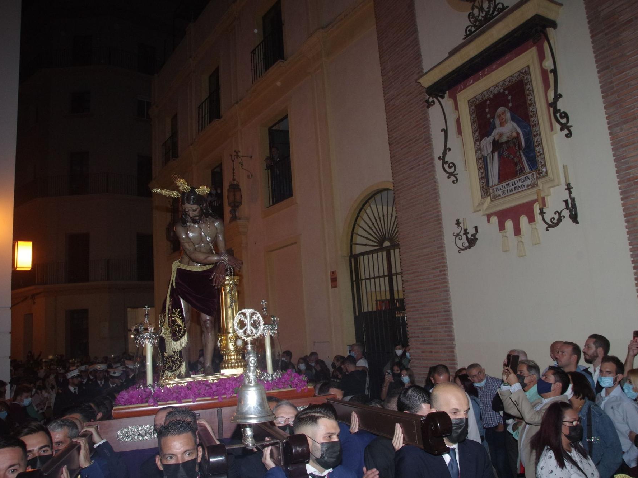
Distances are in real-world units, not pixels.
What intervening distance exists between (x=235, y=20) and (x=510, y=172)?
11.7 meters

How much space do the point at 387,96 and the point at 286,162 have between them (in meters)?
4.88

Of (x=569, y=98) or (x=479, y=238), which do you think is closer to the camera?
(x=569, y=98)

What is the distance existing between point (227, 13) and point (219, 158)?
4422 mm

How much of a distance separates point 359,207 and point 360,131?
5.17 ft

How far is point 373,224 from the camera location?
1136 cm

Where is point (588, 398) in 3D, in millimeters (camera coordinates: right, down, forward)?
(2218, 1312, 4422)

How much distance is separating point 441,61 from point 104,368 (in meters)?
9.59

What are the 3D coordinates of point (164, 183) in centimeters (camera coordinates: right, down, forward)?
(-609, -218, 2152)

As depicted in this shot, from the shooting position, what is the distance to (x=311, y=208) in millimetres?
12708

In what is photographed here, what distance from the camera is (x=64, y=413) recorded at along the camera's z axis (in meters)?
5.15

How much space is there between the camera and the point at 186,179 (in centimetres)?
1941

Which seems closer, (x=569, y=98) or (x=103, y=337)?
(x=569, y=98)

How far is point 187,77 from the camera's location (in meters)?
19.7

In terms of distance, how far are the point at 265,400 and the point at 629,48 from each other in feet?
18.6

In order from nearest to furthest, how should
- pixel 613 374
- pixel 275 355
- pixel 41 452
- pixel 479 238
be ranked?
pixel 41 452
pixel 613 374
pixel 275 355
pixel 479 238

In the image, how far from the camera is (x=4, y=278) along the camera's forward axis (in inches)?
323

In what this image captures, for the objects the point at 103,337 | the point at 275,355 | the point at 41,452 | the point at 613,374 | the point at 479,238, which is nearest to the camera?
the point at 41,452

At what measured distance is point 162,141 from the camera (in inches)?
869

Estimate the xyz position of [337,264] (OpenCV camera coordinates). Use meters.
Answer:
(0.40, 0.55, 11.76)

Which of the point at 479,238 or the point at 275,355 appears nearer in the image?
the point at 275,355

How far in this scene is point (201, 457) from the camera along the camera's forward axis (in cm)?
321

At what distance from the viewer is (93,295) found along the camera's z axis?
24149 millimetres
